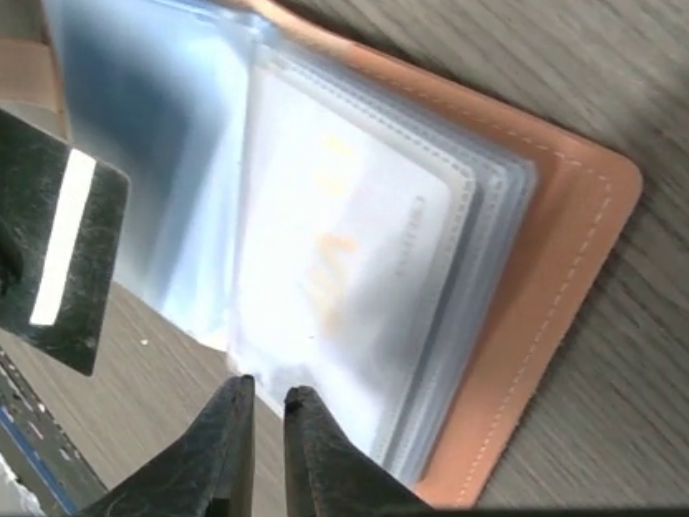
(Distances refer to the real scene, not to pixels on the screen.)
Prompt: Give an estimate of the distance between the spot at 441,96 and the spot at 623,43.
Response: The distance is about 3.1 centimetres.

Prompt: In this image, is the spot at 542,476 over 32 centimetres away from the camera? Answer yes or no.
Response: No

Prompt: Need the closer of the spot at 587,304 and the spot at 247,216 to the camera.
Response: That's the spot at 587,304.

Prompt: Tell me how far it is between the spot at 197,181 and the spot at 247,216.
Response: It's about 2.0 centimetres.

Prompt: Please give distance of the spot at 542,476 from the spot at 587,304.
Response: Somewhere around 4.5 centimetres.

Prompt: How far is the spot at 441,96 from where the picture was taken?
Response: Somewhere near 13.3 centimetres.

Prompt: Give me the depth of the spot at 623,43.
Response: I'd say 11.4 centimetres.

